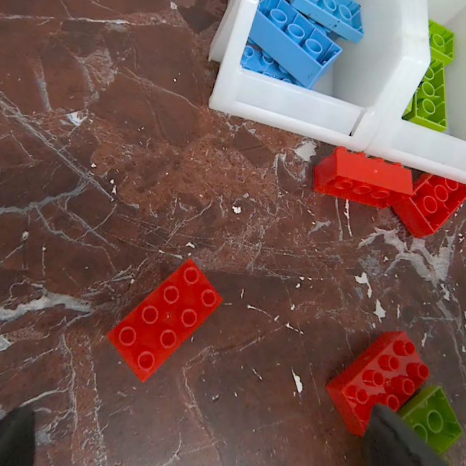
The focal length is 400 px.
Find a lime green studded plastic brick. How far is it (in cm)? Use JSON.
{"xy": [427, 414], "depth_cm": 26.5}
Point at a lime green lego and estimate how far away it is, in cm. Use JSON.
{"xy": [427, 106], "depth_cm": 33.5}
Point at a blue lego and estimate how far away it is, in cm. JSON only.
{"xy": [282, 32], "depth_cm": 26.8}
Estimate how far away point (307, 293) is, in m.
0.28
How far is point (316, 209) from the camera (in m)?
0.30
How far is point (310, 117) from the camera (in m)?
0.28
